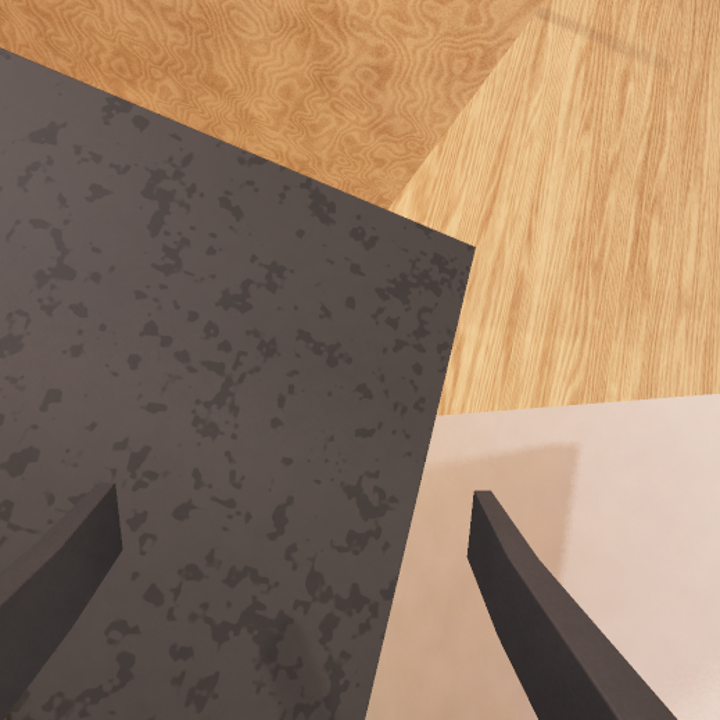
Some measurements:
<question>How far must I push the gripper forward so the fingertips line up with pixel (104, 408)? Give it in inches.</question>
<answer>about 2.6 inches</answer>
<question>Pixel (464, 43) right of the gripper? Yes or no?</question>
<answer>yes</answer>
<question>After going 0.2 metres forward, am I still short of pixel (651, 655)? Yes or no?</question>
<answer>no</answer>
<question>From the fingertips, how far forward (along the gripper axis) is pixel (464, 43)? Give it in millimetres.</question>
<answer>about 294 millimetres</answer>
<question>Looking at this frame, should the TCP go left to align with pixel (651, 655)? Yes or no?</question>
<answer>no</answer>
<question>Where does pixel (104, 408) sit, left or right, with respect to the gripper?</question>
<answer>left</answer>
